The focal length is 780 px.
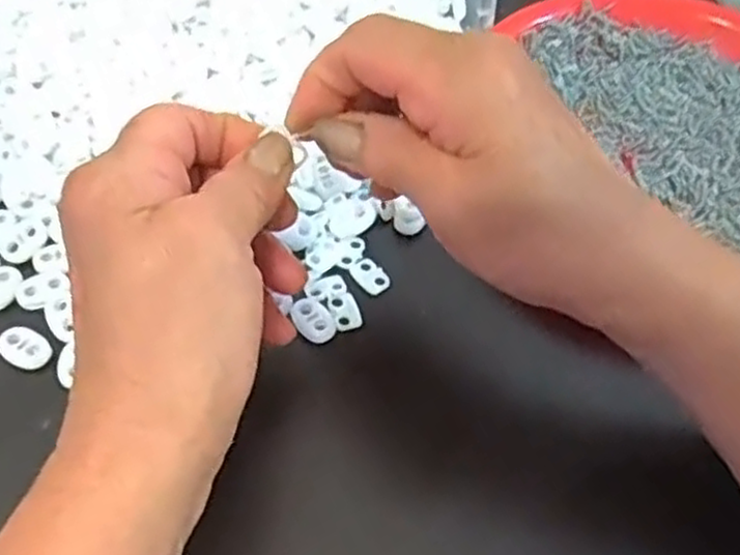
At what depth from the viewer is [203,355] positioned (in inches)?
8.58

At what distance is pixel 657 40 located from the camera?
45.6 cm

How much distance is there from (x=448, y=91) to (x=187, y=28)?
8.48 inches

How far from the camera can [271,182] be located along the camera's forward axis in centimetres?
26.2

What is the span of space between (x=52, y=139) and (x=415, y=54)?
0.214 meters

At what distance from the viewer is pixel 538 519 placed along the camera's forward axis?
0.373 meters

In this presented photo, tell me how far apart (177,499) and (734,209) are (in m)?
0.305

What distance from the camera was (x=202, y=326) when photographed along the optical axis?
21.8 centimetres

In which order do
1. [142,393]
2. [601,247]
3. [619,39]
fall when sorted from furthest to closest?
[619,39] > [601,247] > [142,393]

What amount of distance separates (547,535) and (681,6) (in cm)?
32.0

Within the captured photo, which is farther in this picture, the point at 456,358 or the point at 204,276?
the point at 456,358

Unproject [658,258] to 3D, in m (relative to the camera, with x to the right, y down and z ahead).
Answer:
(0.089, -0.006, 0.241)

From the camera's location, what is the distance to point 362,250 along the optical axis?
36.7cm

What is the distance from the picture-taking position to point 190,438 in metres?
0.217

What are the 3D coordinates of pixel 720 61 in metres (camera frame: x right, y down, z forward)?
(0.203, -0.125, 0.452)

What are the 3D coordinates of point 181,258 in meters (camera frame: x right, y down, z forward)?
(-0.052, -0.005, 0.216)

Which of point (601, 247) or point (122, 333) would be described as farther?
point (601, 247)

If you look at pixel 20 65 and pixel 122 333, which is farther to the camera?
pixel 20 65

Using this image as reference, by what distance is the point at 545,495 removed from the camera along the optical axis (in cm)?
37.4

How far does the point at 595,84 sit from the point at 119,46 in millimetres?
254

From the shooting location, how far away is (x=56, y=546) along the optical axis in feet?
0.653

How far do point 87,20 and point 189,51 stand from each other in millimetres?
51

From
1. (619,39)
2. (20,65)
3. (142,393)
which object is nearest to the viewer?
(142,393)
